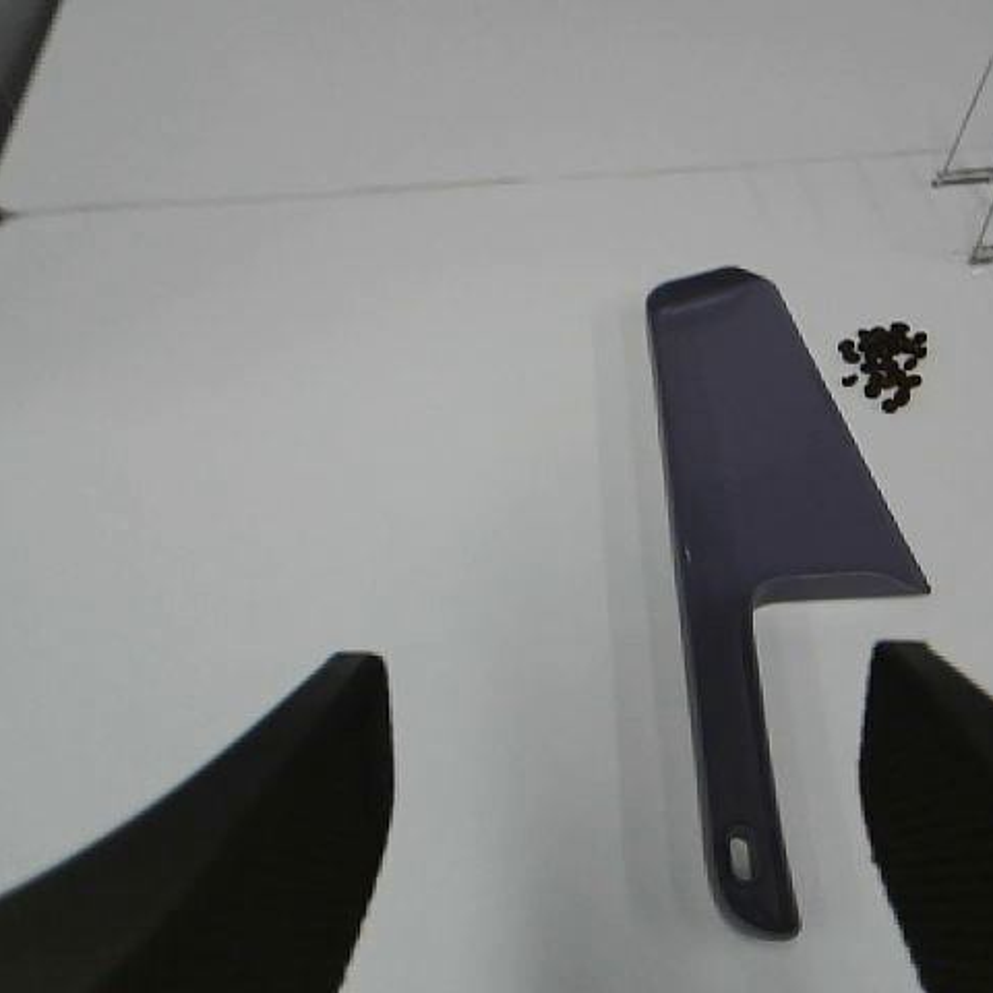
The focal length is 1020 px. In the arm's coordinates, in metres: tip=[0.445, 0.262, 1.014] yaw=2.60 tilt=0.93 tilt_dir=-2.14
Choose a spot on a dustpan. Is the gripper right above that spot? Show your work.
Dustpan: pixel (772, 454)
Going straight down, the gripper lands at: (560, 975)
Gap right in the picture ≈ 0.096 m
Gap up in the picture ≈ 0.230 m
Picture right, in the arm's axes = (cos(yaw), sin(yaw)) = (cos(2.60), sin(2.60)) = (-0.857, 0.516)
Picture up, in the arm's axes = (-sin(yaw), cos(yaw)) = (-0.516, -0.857)
Move = gap right × picture right + gap up × picture up = 0.096 × (-0.857, 0.516) + 0.230 × (-0.516, -0.857) = (-0.201, -0.148) m
New position = tip + move = (0.445, 0.262) + (-0.201, -0.148) = (0.244, 0.114) m
Distance to move = √((-0.201)² + (-0.148)²) = 0.250 m
Lined up (within 0.02 m)? 0.250 ≥ 0.02, so no
